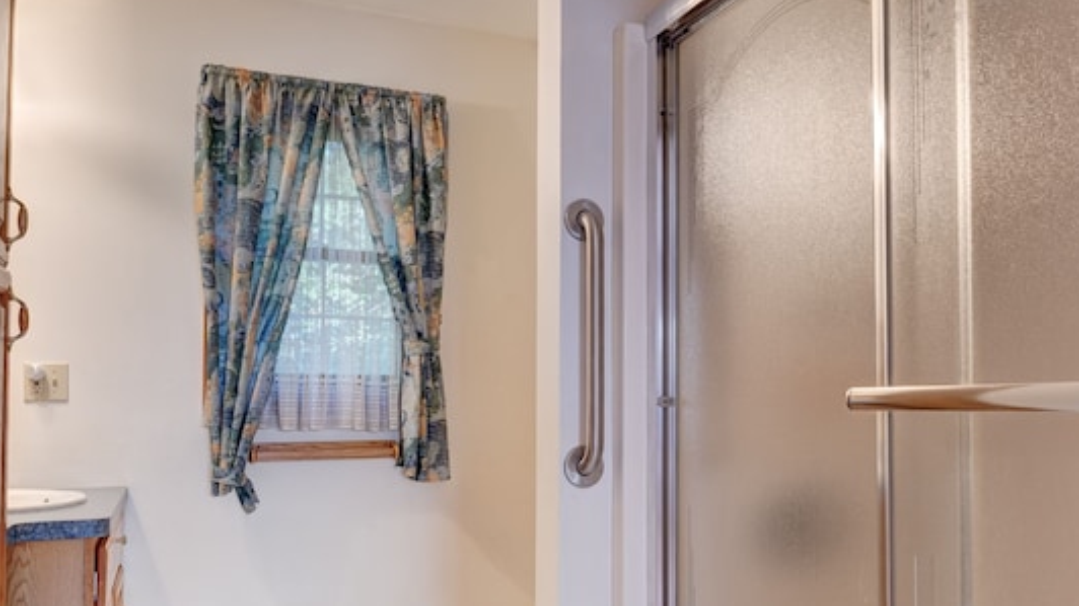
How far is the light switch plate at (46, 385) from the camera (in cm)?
263.9
